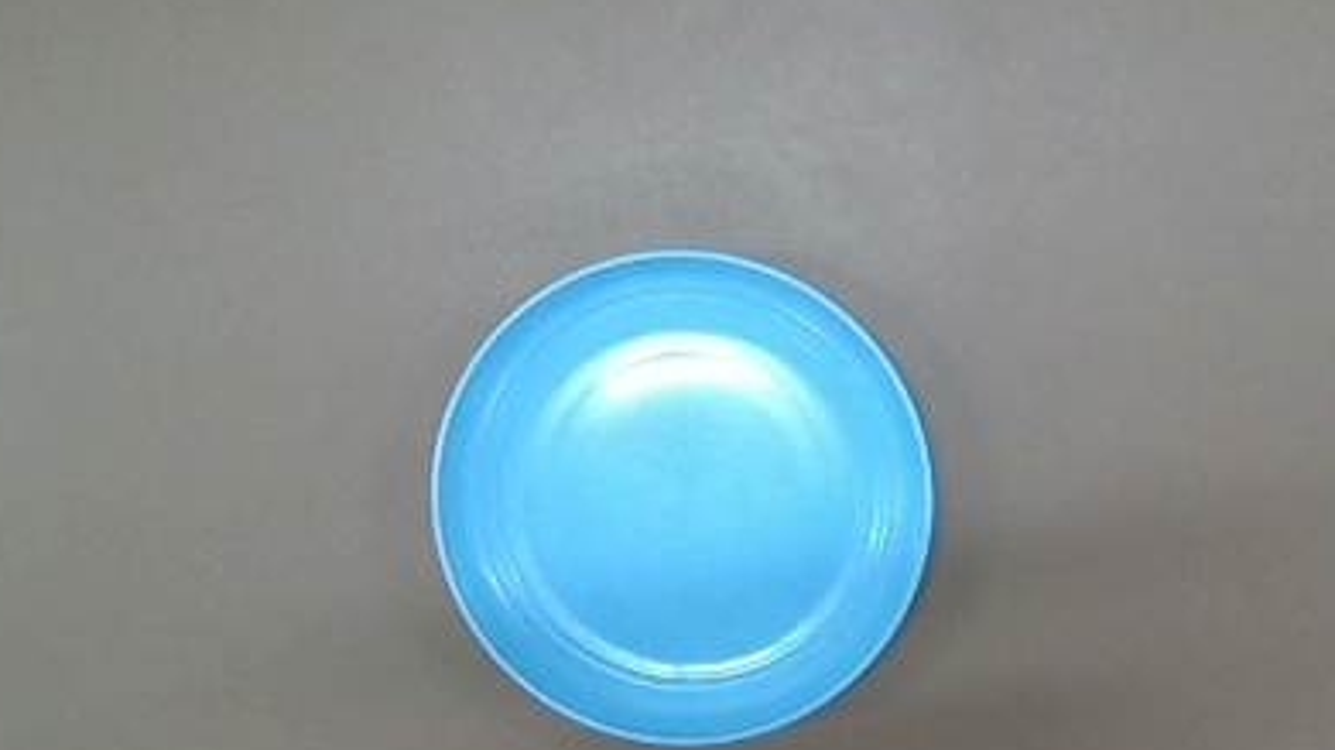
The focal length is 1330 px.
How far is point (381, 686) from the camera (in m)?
0.56
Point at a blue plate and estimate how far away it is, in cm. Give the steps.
Position in the image: (682, 467)
Edge pixels: (433, 496), (932, 496)
Size in the image = 932 - 433 = 499 px
Actual size ≈ 19.8 cm
Depth = focal length × actual size / size in the image = 1330 × 19.8 / 499 = 52.8 cm
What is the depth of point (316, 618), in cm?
55.3
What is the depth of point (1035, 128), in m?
0.53
